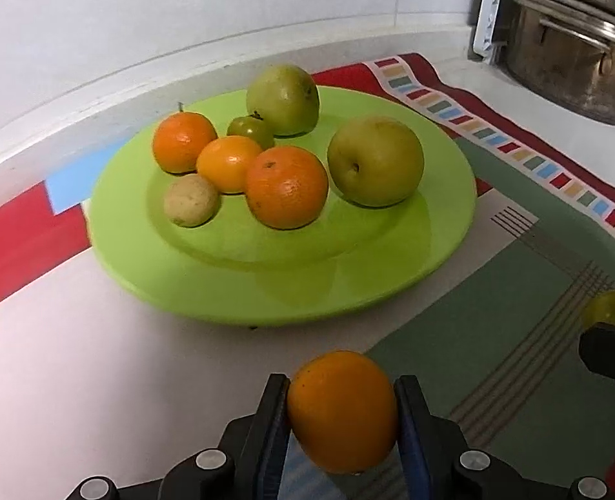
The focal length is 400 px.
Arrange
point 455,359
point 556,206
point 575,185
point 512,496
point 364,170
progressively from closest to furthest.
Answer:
point 512,496 < point 455,359 < point 364,170 < point 556,206 < point 575,185

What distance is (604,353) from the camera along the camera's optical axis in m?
0.104

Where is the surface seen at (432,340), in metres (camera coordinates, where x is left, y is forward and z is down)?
(-0.052, 0.157, 0.038)

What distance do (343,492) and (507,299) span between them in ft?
0.384

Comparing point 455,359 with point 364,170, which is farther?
point 364,170

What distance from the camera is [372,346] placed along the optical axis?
15.7cm

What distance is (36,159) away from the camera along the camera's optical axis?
228mm

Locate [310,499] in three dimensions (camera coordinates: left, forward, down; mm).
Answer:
(1, 114, 83)

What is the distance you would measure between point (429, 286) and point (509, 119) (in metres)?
0.224

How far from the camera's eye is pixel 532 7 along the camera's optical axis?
12.40 inches

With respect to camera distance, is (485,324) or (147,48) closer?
(485,324)

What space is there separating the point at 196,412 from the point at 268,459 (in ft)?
0.227

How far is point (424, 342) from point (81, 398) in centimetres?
14.9

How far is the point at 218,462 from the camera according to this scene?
0.245ft

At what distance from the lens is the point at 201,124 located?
22.1 cm

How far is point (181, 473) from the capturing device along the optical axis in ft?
0.231

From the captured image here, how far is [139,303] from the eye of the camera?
0.175 m

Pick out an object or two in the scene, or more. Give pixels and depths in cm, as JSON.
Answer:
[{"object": "steel pot", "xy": [578, 60], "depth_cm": 30.8}, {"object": "green fruit", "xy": [613, 309], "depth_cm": 11.3}, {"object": "green plate", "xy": [397, 260], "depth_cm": 16.9}]
